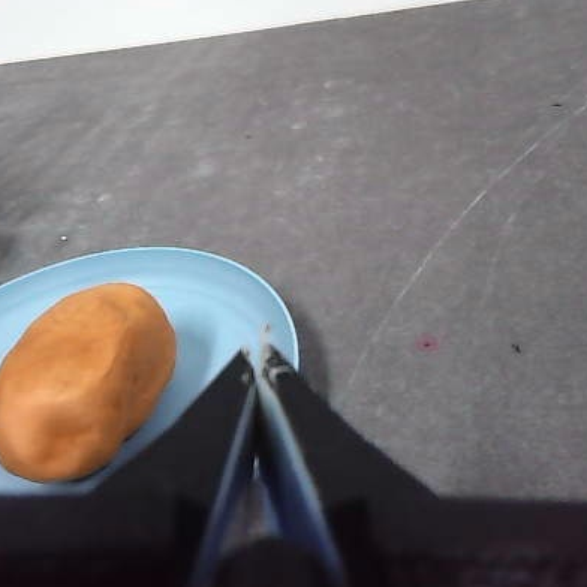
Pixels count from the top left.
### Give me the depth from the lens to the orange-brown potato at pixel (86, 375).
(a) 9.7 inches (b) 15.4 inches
(a) 9.7 inches

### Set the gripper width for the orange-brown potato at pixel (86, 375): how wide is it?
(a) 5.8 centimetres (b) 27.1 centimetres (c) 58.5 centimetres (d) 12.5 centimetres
(a) 5.8 centimetres

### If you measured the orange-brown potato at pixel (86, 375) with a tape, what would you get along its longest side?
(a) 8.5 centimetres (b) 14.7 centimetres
(a) 8.5 centimetres

